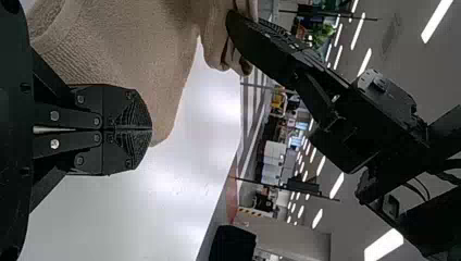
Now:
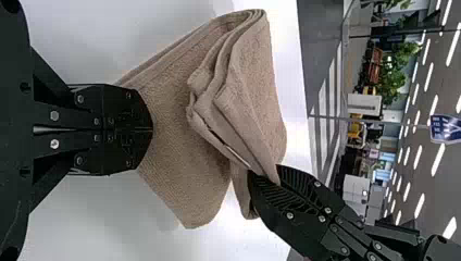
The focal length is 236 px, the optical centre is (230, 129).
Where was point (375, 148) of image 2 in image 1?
[292, 118]
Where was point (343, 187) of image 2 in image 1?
[264, 152]
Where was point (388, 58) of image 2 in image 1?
[309, 36]
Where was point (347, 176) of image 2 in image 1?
[268, 142]
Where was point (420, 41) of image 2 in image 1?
[334, 25]
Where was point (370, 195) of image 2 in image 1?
[285, 158]
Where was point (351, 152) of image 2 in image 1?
[273, 121]
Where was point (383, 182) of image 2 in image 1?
[296, 147]
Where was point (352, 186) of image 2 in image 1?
[272, 151]
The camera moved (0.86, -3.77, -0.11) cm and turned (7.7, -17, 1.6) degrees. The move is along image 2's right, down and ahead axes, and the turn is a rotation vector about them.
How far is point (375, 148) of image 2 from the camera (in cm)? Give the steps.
In image 1: (292, 118)
Lens distortion: small
With the camera's turn undone = (292, 118) rotated by (-7.7, 17, -1.6) degrees = (376, 148)
Disparity in x = 376 − 375 = 1 px, too small to triangulate
Depth ≈ 733.6 cm
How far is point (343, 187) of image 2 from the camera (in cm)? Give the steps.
In image 1: (264, 152)
Lens distortion: small
With the camera's turn undone = (264, 152) rotated by (-7.7, 17, -1.6) degrees = (344, 187)
Disparity in x = 344 − 343 = 1 px, too small to triangulate
Depth ≈ 742.0 cm
